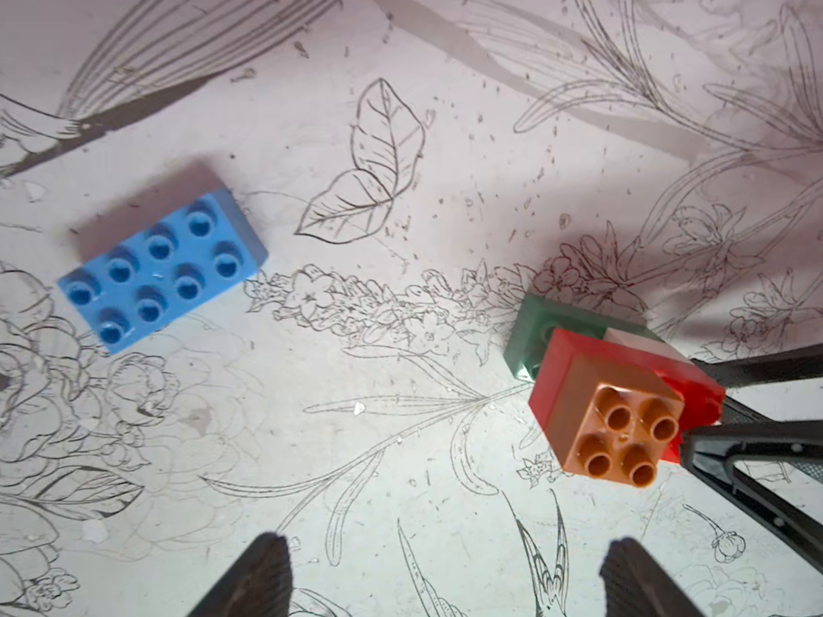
Q1. If a sideways scanning beam hits the small orange-brown studded plastic brick @ (608, 427) after the long blue plastic brick @ (201, 251), is it travelling toward the right or left?
A1. right

Q2. Drag the long blue plastic brick @ (201, 251) horizontally toward the nearest side edge of the frame. Which of its sides is at the front, left or right?
A2. left

